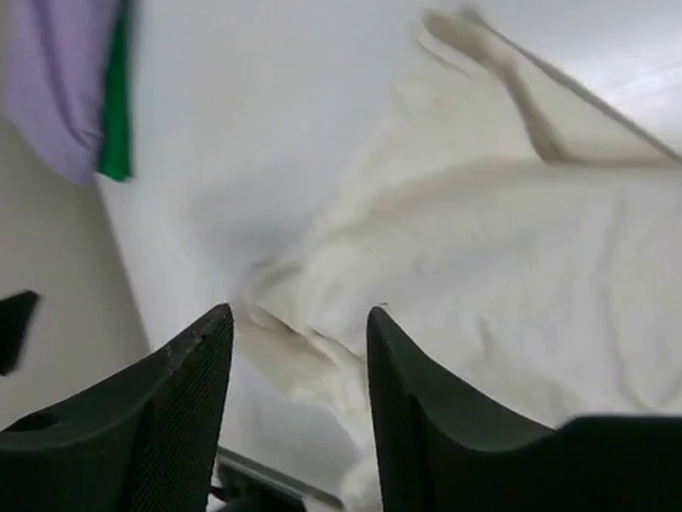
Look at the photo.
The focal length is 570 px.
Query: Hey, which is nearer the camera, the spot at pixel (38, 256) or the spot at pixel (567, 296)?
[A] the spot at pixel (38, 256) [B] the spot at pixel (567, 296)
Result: [B] the spot at pixel (567, 296)
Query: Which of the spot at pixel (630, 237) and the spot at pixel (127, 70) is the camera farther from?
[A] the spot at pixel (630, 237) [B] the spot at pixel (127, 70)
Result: [B] the spot at pixel (127, 70)
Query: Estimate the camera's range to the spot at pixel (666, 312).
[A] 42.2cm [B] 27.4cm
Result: [B] 27.4cm
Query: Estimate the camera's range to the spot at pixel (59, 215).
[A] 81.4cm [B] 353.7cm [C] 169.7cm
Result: [A] 81.4cm
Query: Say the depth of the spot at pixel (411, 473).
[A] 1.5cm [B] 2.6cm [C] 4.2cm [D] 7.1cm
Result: [D] 7.1cm
